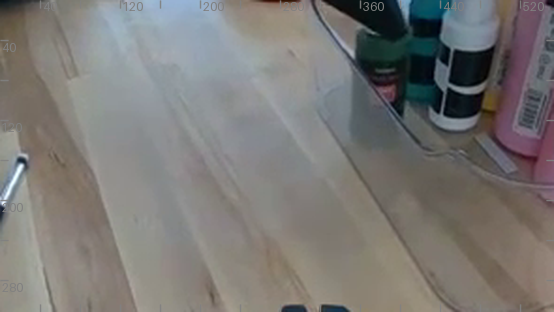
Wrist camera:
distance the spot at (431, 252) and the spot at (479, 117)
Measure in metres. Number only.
0.132
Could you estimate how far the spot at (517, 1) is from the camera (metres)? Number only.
0.378
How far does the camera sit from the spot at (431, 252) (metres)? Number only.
0.343
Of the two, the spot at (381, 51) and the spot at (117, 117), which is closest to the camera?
spot at (381, 51)
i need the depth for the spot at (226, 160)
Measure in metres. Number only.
0.412
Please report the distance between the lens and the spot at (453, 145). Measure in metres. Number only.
0.413
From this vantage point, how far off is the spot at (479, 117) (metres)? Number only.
0.431
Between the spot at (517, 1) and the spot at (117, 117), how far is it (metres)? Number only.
0.283
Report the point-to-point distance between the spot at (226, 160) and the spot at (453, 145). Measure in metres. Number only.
0.154
